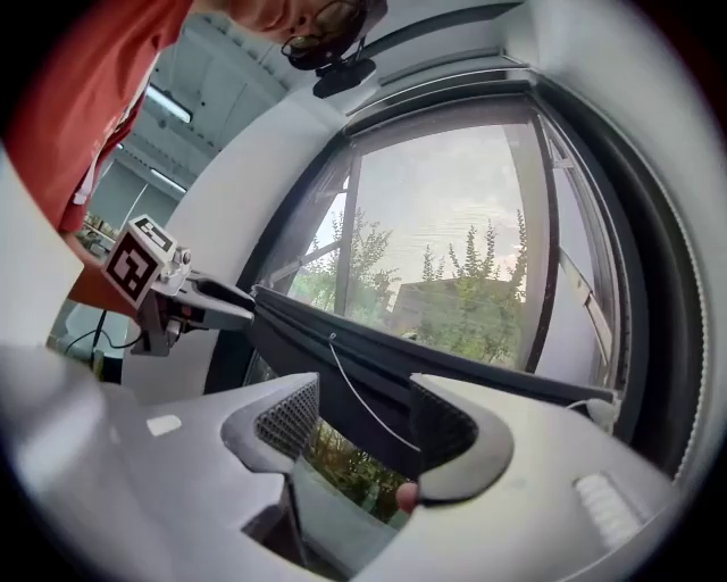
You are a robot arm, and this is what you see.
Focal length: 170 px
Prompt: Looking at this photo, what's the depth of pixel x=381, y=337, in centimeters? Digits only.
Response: 18.3

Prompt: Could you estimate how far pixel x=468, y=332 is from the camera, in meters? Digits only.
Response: 0.434

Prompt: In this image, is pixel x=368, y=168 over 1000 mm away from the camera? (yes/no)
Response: No

